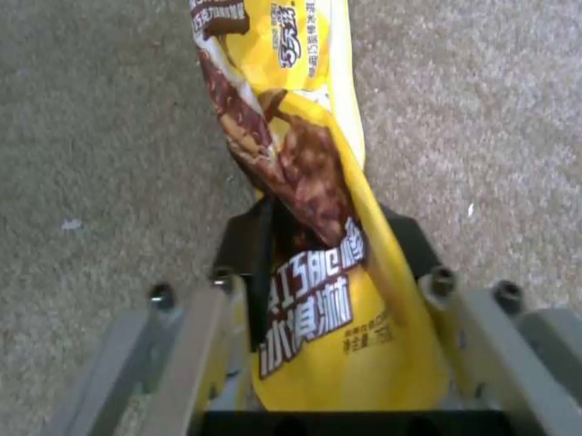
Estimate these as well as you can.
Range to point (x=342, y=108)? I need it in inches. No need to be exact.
Estimated at 5 inches.

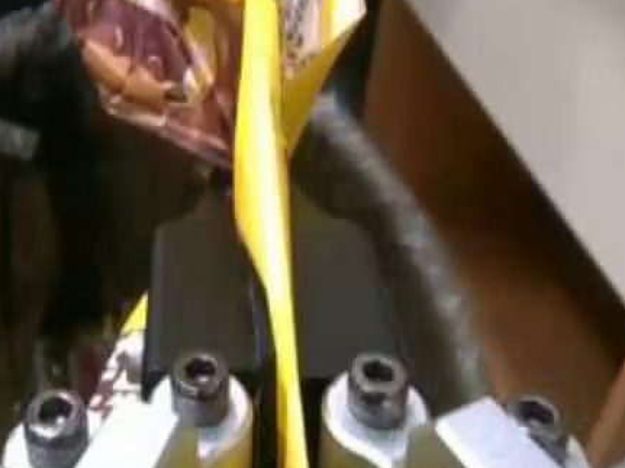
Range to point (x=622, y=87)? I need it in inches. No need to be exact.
Estimated at 15 inches.

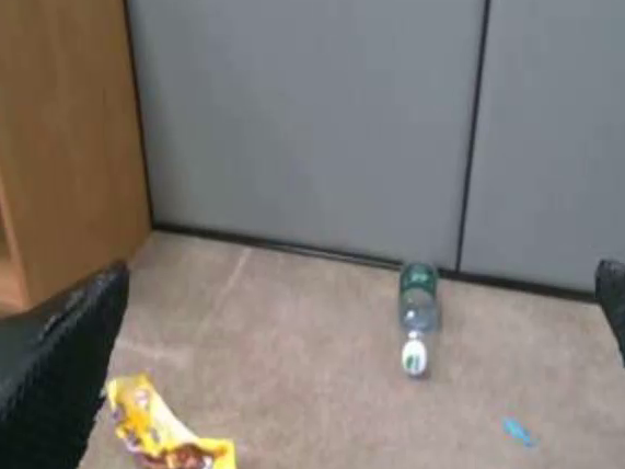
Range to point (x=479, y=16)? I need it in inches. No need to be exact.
Estimated at 29 inches.

